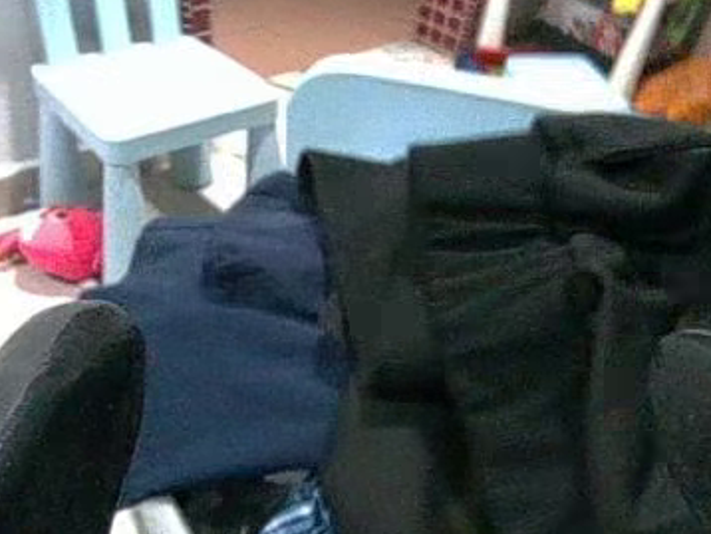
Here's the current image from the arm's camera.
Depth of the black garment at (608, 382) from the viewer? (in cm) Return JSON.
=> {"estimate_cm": 24.9}
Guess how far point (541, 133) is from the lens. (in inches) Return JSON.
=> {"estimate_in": 12.7}
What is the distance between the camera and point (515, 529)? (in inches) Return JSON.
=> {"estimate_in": 9.6}
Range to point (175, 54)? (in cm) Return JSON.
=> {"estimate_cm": 134.1}
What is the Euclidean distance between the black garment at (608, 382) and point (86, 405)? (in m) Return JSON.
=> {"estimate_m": 0.201}
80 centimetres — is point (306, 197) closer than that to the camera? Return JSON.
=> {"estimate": true}
